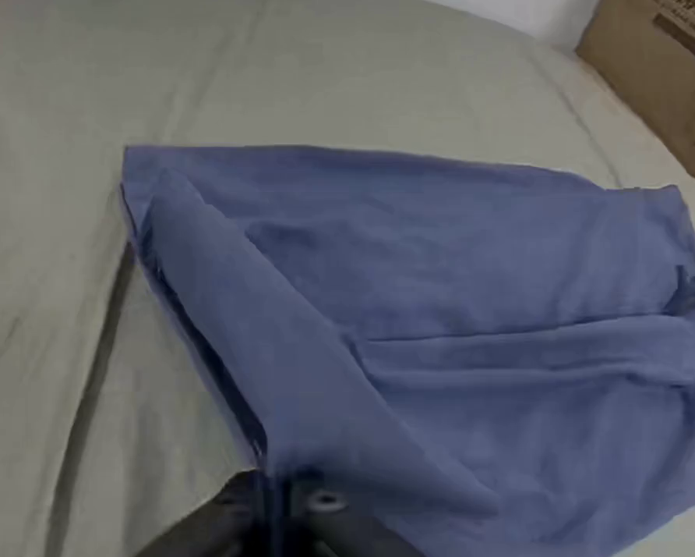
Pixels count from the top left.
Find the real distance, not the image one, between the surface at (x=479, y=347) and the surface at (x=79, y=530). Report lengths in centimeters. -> 22.9 cm
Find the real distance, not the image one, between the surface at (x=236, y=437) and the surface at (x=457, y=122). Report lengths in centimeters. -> 39.1 cm
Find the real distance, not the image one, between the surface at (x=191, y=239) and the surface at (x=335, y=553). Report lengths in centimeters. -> 17.0 cm
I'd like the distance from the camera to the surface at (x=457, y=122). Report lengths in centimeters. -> 45.0 cm
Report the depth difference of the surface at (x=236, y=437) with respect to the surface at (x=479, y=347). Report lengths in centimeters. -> -6.4 cm
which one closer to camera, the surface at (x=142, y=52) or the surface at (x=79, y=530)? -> The surface at (x=79, y=530)
